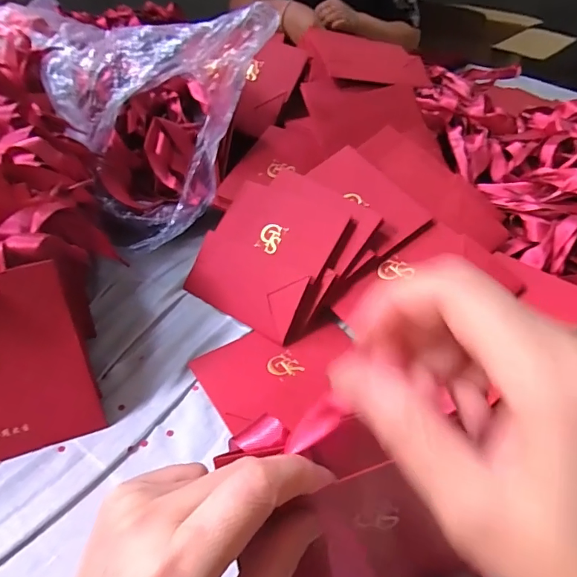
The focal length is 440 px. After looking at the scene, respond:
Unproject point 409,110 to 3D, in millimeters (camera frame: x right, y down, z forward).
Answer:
(149, -220, 538)

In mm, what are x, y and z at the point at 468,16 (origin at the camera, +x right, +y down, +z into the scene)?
(588, -890, 1429)

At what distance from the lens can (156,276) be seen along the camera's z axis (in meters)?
0.481

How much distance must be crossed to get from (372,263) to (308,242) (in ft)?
0.217

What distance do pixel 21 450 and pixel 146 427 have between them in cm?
9.4

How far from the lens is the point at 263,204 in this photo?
46.6 centimetres

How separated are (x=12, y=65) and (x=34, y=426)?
1.389ft

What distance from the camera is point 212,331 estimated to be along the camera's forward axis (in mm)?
422

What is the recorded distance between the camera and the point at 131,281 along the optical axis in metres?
0.473

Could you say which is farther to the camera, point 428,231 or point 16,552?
point 428,231

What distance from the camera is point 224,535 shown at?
14.3 cm

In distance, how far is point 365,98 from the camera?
546 mm

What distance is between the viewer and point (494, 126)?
1.840 feet

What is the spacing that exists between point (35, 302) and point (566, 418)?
316 millimetres

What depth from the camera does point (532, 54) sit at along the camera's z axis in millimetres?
1542

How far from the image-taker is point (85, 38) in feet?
1.780

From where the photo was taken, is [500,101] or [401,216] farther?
[500,101]

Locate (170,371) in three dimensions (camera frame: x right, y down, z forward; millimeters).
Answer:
(-105, 74, 388)

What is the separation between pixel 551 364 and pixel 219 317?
35.1cm

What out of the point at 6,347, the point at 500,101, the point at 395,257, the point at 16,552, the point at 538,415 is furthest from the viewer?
the point at 500,101

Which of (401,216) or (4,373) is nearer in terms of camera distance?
(4,373)

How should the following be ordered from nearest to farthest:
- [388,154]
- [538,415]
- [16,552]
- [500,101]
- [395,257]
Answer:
1. [538,415]
2. [16,552]
3. [395,257]
4. [388,154]
5. [500,101]

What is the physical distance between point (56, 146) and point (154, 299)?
6.91 inches
